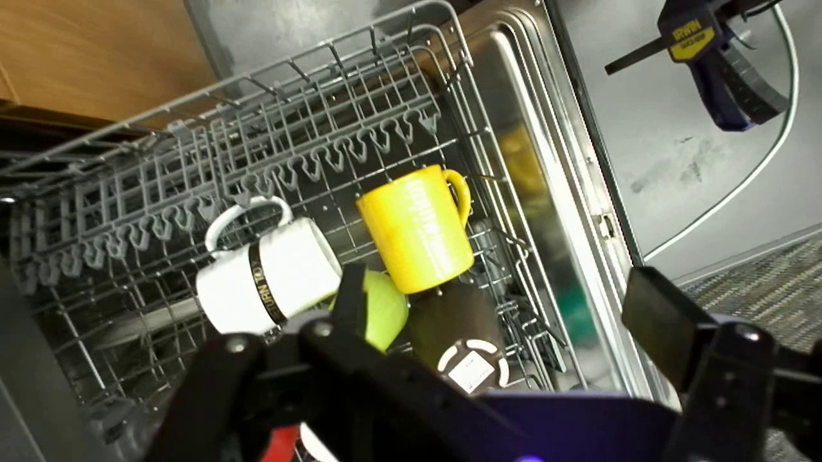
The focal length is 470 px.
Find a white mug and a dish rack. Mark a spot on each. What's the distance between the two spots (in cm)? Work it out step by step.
White mug: at (266, 280), depth ≈ 42.4 cm
Dish rack: at (361, 111), depth ≈ 37.5 cm
Difference in the image plane ≈ 16.6 cm
Depth difference = 42.4 - 37.5 = 4.9 cm
Straight-line distance = √(difference in the image plane² + depth difference²) = √(16.6² + 4.9²) = 17.3 cm
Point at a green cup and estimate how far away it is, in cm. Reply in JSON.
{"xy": [386, 315], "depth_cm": 43.6}
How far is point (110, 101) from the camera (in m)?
0.51
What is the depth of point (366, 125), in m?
0.37
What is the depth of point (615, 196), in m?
0.56
